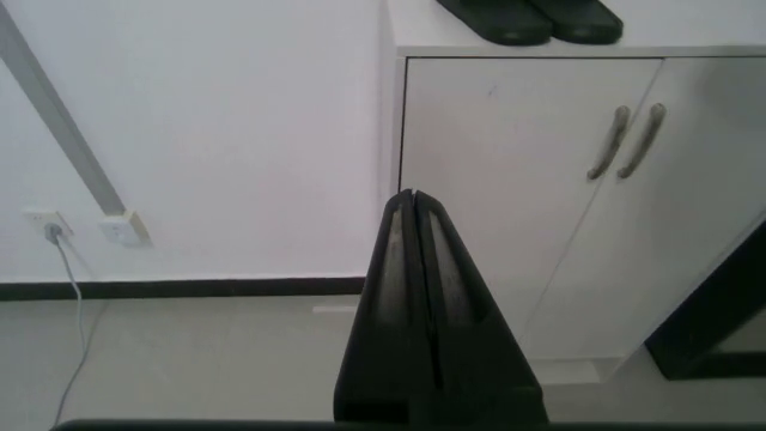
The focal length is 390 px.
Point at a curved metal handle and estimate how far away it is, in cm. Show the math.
Location: (658, 111)
Endpoints: (624, 177), (662, 105)
Size in the image = √((662 - 624)² + (177 - 105)²) = 81 px
Physical size ≈ 8.2 cm
Distance = focal length · physical size / size in the image = 390 · 8.2 / 81 = 39.5 cm
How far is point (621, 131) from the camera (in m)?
0.378
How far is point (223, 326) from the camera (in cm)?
89.8
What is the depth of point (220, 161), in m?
0.689
